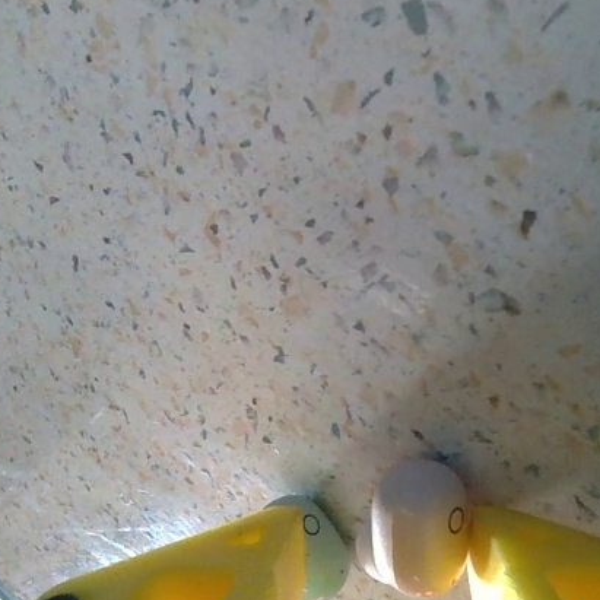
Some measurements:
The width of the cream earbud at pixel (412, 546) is 0.6 inches.
